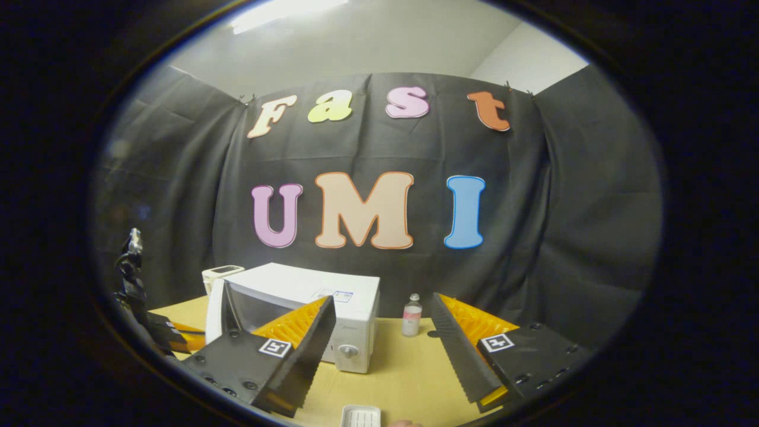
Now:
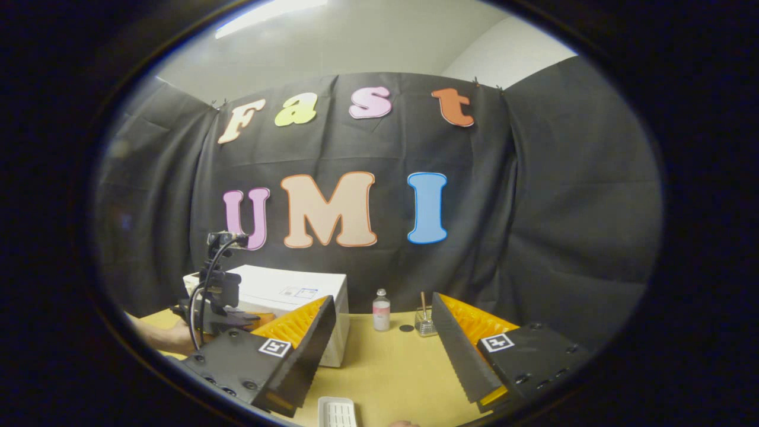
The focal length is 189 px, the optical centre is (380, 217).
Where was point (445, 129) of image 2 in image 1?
[483, 133]
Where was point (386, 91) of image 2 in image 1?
[423, 92]
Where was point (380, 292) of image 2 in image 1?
[414, 296]
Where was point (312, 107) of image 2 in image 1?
[347, 105]
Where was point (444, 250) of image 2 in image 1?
[479, 256]
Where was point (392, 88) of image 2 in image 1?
[428, 89]
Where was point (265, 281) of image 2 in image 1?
[293, 282]
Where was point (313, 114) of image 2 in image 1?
[349, 111]
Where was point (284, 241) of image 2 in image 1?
[315, 240]
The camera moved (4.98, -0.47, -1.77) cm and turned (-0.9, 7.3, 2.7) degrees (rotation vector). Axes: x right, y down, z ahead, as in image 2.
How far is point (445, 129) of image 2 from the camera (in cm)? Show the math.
In image 1: (483, 133)
Lens distortion: too large to triangulate
Estimated depth ≈ 70.1 cm
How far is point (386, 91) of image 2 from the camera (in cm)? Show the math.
In image 1: (423, 92)
Lens distortion: too large to triangulate
Estimated depth ≈ 71.0 cm
